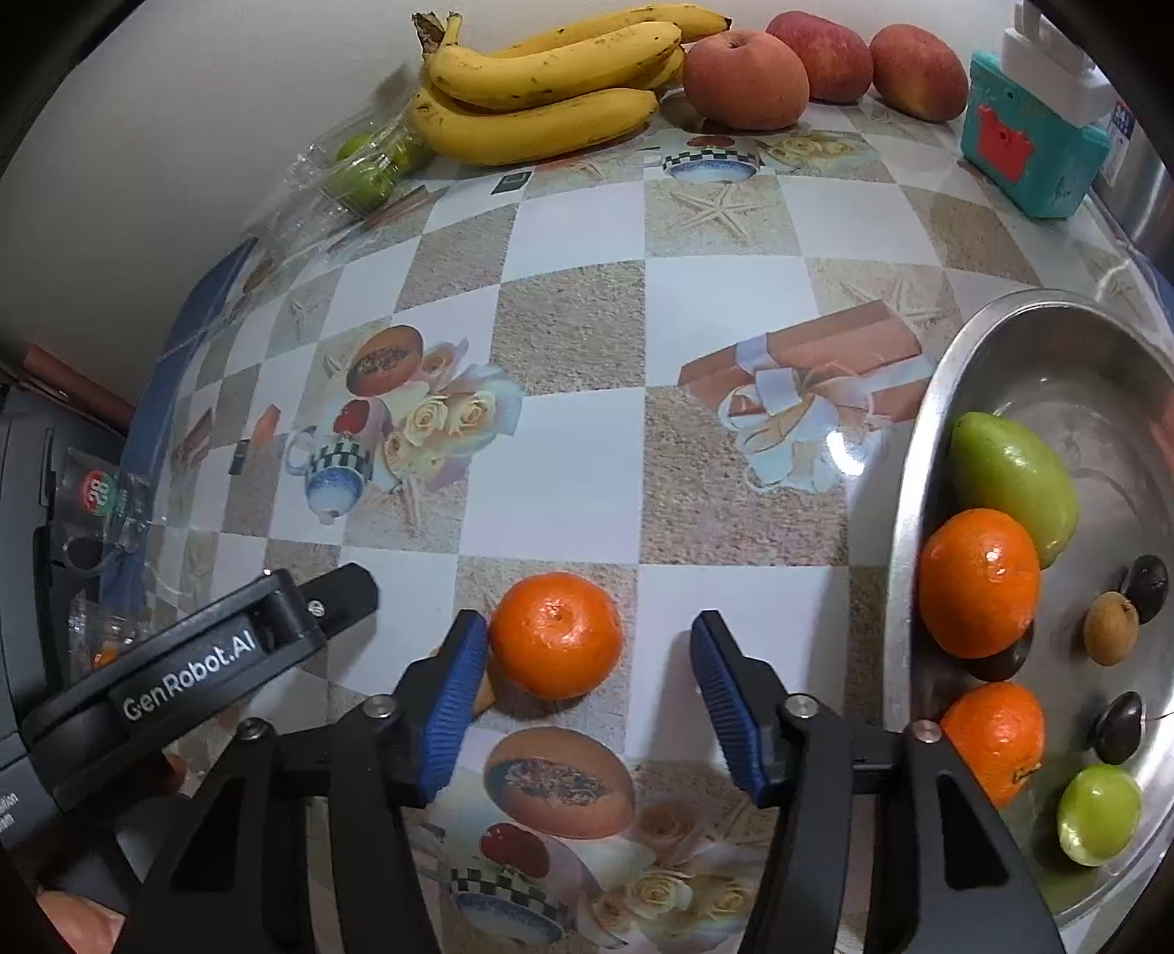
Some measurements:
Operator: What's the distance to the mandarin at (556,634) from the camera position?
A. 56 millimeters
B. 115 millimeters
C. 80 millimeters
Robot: B
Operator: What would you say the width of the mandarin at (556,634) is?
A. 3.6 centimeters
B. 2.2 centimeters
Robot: A
